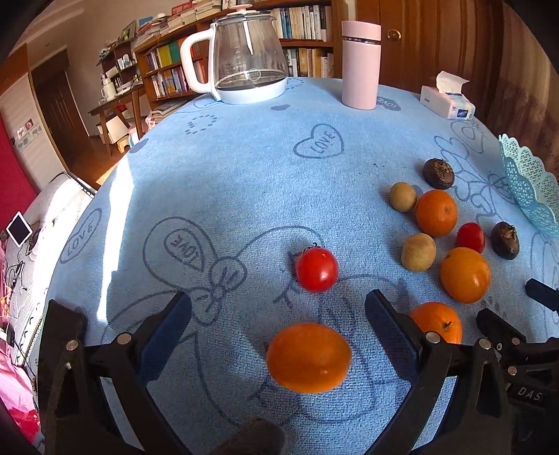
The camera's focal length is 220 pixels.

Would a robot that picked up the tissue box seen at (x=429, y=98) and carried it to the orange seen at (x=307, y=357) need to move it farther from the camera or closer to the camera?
Closer.
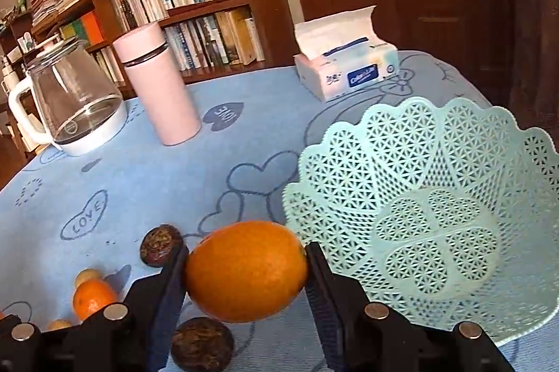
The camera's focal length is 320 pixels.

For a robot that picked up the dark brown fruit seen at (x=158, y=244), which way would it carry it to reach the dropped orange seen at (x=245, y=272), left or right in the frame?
Right.
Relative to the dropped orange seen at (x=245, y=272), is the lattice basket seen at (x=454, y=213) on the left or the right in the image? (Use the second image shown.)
Right.
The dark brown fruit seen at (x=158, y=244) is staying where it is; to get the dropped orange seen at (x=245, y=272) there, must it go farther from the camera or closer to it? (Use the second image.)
Farther.
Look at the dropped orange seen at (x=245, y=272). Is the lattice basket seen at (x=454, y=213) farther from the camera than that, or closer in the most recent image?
Farther.
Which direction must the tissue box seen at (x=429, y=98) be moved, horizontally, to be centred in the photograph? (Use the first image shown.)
Left.
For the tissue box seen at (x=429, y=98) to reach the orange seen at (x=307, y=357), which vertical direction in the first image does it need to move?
Down.
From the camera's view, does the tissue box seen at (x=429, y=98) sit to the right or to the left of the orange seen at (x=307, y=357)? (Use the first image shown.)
Right.
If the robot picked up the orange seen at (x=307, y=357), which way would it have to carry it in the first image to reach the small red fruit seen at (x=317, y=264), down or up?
Up.
